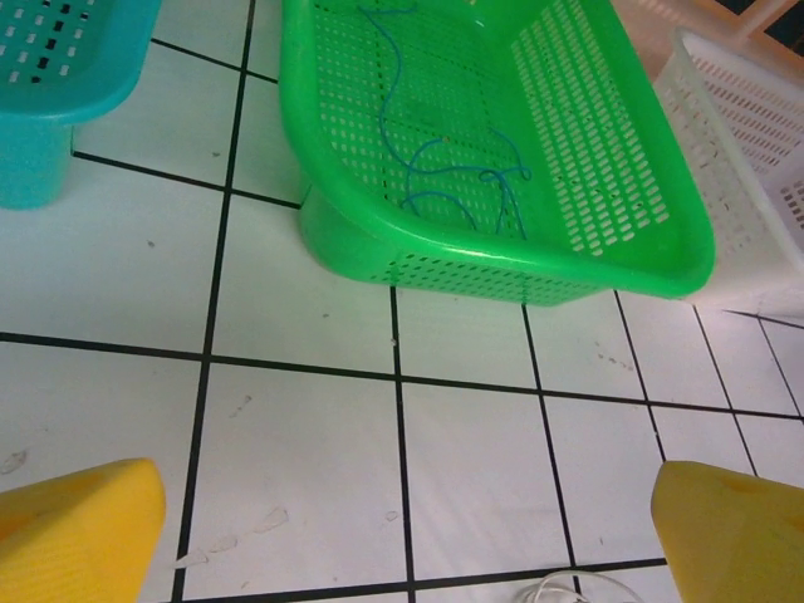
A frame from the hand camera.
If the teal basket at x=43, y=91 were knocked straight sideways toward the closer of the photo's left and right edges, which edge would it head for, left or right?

left

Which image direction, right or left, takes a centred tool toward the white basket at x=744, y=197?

right

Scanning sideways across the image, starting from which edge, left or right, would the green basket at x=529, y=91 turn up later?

left

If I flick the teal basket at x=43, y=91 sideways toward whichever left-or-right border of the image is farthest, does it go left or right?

right

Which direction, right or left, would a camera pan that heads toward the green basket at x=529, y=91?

right

